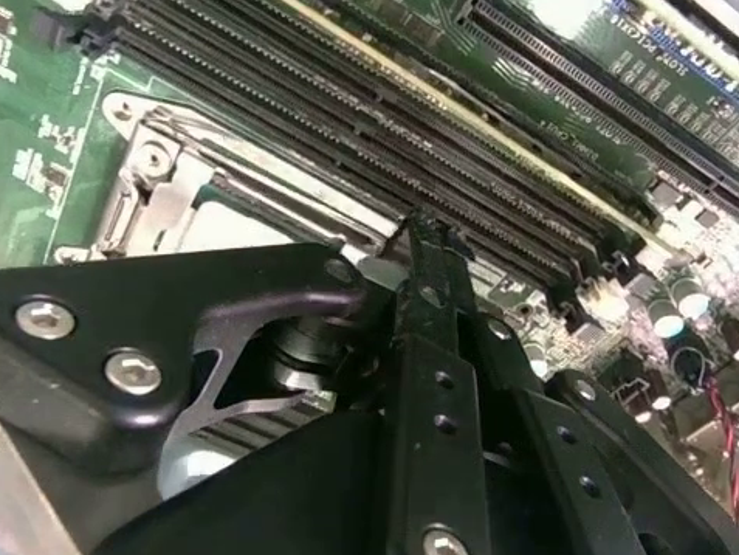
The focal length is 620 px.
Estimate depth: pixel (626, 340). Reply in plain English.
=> It's 0.190 meters away.
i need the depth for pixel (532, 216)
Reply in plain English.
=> It's about 0.166 meters away.
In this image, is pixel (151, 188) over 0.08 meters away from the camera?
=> yes
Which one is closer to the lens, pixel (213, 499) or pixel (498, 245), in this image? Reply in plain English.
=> Pixel (213, 499) sits closer.
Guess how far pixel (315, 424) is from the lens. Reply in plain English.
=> Roughly 0.081 meters.
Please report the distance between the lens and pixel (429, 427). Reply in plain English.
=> Approximately 0.080 meters.
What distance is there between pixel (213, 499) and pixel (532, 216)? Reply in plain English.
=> My estimate is 0.124 meters.
